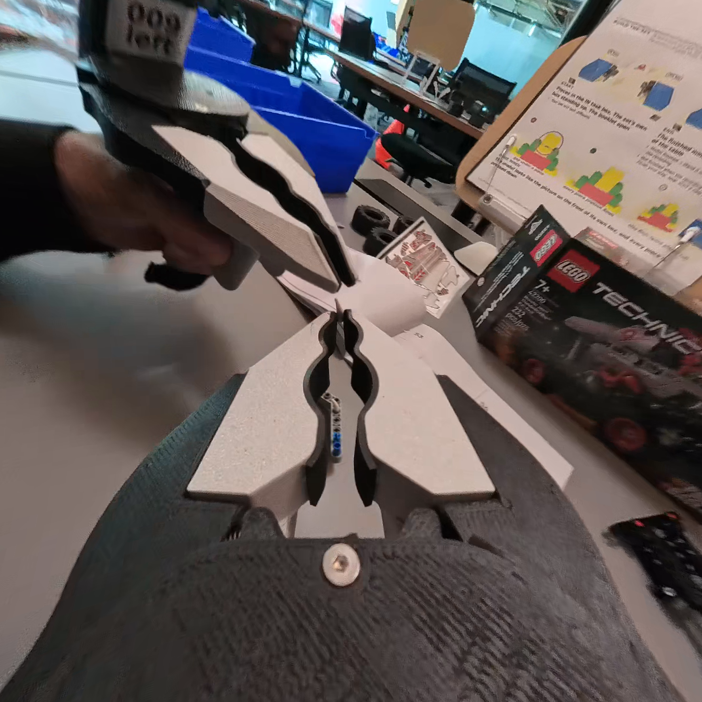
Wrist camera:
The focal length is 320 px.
<question>Could you estimate how far the sticker sheet located at 425,263 is from the camera?
A) 43.5 centimetres
B) 5.4 centimetres
C) 21.7 centimetres
D) 10.8 centimetres</question>
<answer>A</answer>
<question>Need depth of the instruction board located at 619,127 from the camera.
A) 64.7 centimetres
B) 22.8 centimetres
C) 38.4 centimetres</question>
<answer>C</answer>
<question>I want to know how far the point at 132,652 is from the camera.
A) 17.6 centimetres
B) 4.1 centimetres
C) 10.8 centimetres
D) 6.7 centimetres</question>
<answer>B</answer>
<question>Could you estimate how far the point at 136,360 is from the camera?
A) 21.3 centimetres
B) 12.7 centimetres</question>
<answer>A</answer>
<question>what is distance of the point at 232,358 to the camera
A) 24.2 centimetres
B) 15.9 centimetres
C) 10.4 centimetres</question>
<answer>A</answer>
<question>How far from the instruction board located at 619,127 is the point at 232,358?
A) 103.4 centimetres
B) 51.3 centimetres
C) 25.4 centimetres</question>
<answer>B</answer>
<question>how far away is the point at 614,44 from the camera in this shot
A) 23.0 centimetres
B) 38.6 centimetres</question>
<answer>B</answer>
